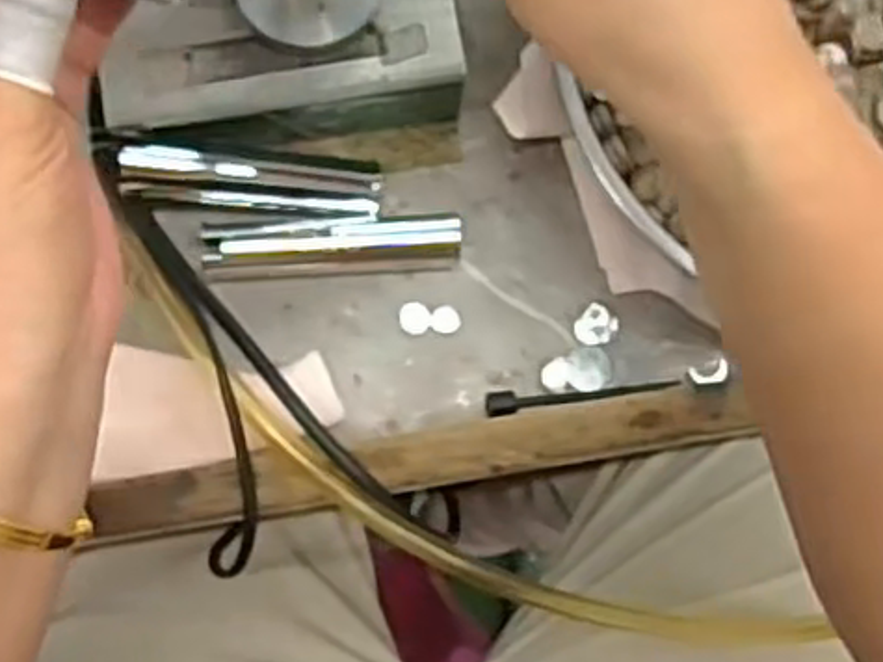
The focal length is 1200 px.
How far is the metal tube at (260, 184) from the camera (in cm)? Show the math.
Opposite edges: (107, 169), (379, 194)
Real size ~ 9.7 cm
Size in the image = sqrt((379 - 107)**2 + (194 - 169)**2) = 273 px
Distance from the camera = focal length * real size / size in the image = 1200 * 9.7 / 273 = 42.6 cm
